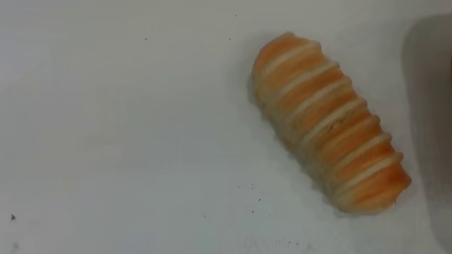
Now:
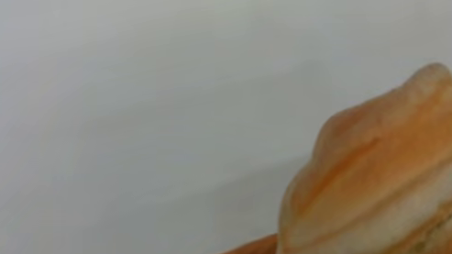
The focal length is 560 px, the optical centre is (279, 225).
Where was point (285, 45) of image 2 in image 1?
out of view
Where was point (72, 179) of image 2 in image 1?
out of view
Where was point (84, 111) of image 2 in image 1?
out of view
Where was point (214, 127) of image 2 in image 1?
out of view
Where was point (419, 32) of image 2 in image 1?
out of view
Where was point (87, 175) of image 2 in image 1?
out of view
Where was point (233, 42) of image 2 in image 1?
out of view
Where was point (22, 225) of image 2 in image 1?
out of view
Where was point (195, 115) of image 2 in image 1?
out of view
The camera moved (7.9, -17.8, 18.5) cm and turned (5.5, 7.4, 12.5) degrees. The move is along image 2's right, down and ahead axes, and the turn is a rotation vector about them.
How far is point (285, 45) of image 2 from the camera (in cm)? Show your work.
Match in image 1: out of view, so can't triangulate
Depth by eye: about 37.5 cm
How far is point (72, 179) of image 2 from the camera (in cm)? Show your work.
Match in image 1: out of view, so can't triangulate
Depth by eye: about 31.5 cm
